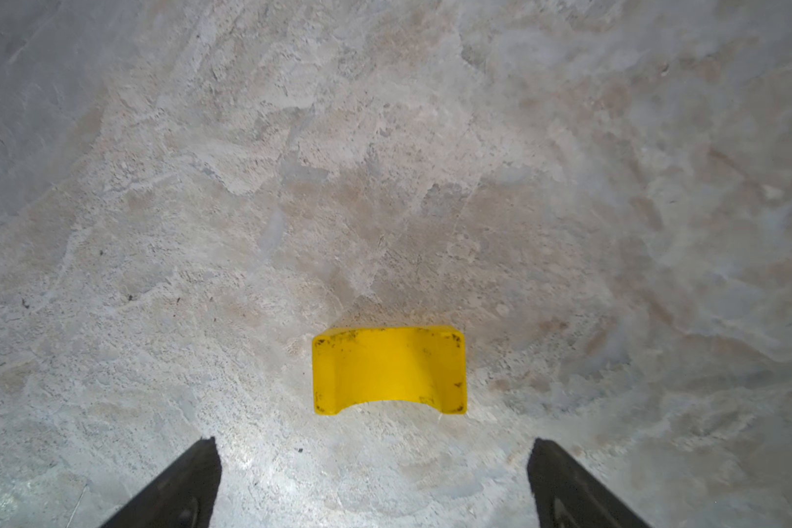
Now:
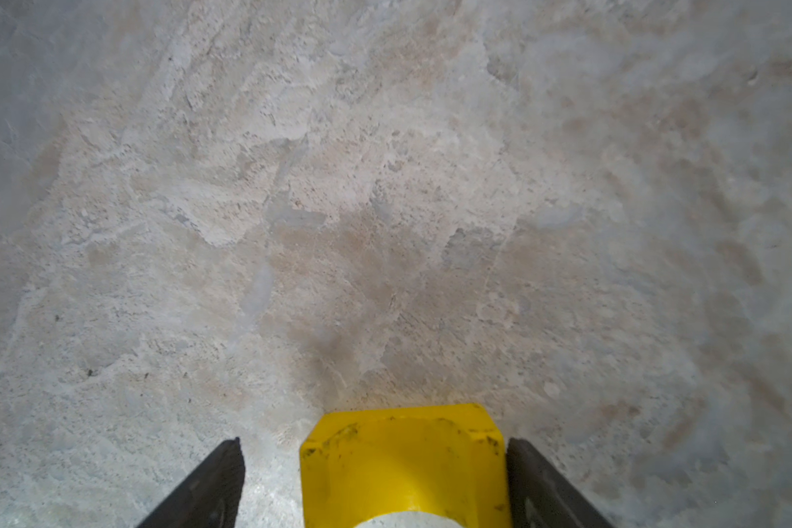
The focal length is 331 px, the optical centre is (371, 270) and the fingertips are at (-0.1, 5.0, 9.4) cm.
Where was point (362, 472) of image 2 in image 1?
[357, 367]
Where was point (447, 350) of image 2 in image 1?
[423, 280]
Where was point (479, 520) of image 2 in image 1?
[442, 395]
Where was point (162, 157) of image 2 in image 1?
[191, 120]
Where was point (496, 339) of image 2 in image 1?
[461, 271]
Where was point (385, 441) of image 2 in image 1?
[375, 345]
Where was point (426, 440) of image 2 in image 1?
[407, 345]
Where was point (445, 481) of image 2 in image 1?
[419, 375]
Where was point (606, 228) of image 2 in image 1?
[548, 185]
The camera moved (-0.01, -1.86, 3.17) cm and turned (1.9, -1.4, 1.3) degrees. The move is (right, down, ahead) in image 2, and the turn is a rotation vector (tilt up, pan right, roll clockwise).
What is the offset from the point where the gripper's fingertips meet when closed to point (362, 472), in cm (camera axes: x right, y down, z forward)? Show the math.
Same point in image 1: (357, 367)
Lens distortion: small
Without the rotation = (357, 367) rotated by (-1.9, 1.4, -1.3) degrees = (367, 379)
Shift in y = 379 - 472 = -93 px
Pixels from centre = 379 - 270 = 109 px
Depth = (focal length * move down - pixels from centre * move ahead) / shift = (331 * (-1.86) - 109 * 3.17) / (-93) = (-615.66 - 345.53) / (-93) = -961.19 / (-93) = 10.3 cm
Right of the camera: about -0.3 cm
Down from the camera: about 5.9 cm
Offset = (right, down, depth) - fingertips = (-0.3, 5.9, 10.3) - (-0.1, 5.0, 9.4) = (-0.2, 0.9, 0.9) cm
Between the fingers? maybe
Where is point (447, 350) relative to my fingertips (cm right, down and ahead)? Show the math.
Same point in image 1: (423, 280)
Lens distortion: small
Without the rotation = (423, 280) rotated by (-1.9, 1.4, -1.3) degrees = (432, 290)
Shift in y = 290 - 350 = -60 px
Pixels from centre = 290 - 270 = 20 px
Depth = (focal length * move down - pixels from centre * move ahead) / shift = (331 * (-1.86) - 20 * 3.17) / (-60) = (-615.66 - 63.4) / (-60) = -679.06 / (-60) = 11.3 cm
Right of the camera = (x - centre x) * depth / focal length = (447 - 371) * 11.3 / 331 = 2.6 cm
Down from the camera = (y - centre y) * depth / focal length = (350 - 270) * 11.3 / 331 = 2.7 cm
Offset = (right, down, depth) - fingertips = (2.6, 2.7, 11.3) - (-0.1, 5.0, 9.4) = (2.7, -2.3, 1.9) cm
Between the fingers? no
